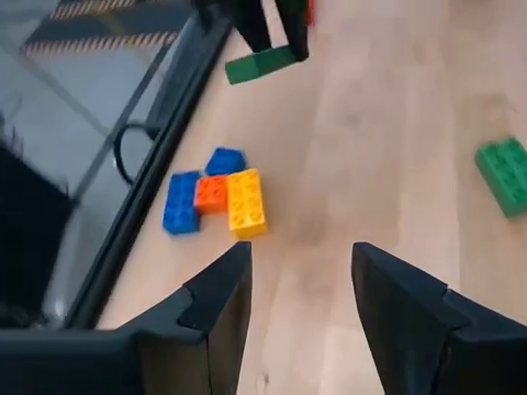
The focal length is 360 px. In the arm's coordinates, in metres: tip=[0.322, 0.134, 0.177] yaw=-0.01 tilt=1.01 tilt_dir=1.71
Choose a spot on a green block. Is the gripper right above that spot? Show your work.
Green block: pixel (522, 188)
Where the gripper would land: (347, 378)
Gap right in the picture ≈ 0.150 m
Gap up in the picture ≈ 0.121 m
Picture right, in the arm's axes = (cos(yaw), sin(yaw)) = (cos(-0.01), sin(-0.01)) = (1.000, -0.010)
Picture up, in the arm's axes = (-sin(yaw), cos(yaw)) = (0.010, 1.000)
Move = gap right × picture right + gap up × picture up = 0.150 × (1.000, -0.010) + 0.121 × (0.010, 1.000) = (0.151, 0.119) m
Target = tip + move = (0.322, 0.134) + (0.151, 0.119) = (0.473, 0.253) m
Length of the move = √(0.151² + 0.119²) = 0.192 m
Lined up (within 0.02 m)? 0.192 ≥ 0.02, so no
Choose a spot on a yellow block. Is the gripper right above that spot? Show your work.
Yellow block: pixel (245, 206)
Where the gripper would land: (347, 378)
Gap right in the picture ≈ -0.073 m
Gap up in the picture ≈ 0.142 m
Picture right, in the arm's axes = (cos(yaw), sin(yaw)) = (cos(-0.01), sin(-0.01)) = (1.000, -0.010)
Picture up, in the arm's axes = (-sin(yaw), cos(yaw)) = (0.010, 1.000)
Move = gap right × picture right + gap up × picture up = -0.073 × (1.000, -0.010) + 0.142 × (0.010, 1.000) = (-0.072, 0.143) m
Target = tip + move = (0.322, 0.134) + (-0.072, 0.143) = (0.250, 0.277) m
Length of the move = √((-0.072)² + 0.143²) = 0.160 m
Lined up (within 0.02 m)? 0.160 ≥ 0.02, so no
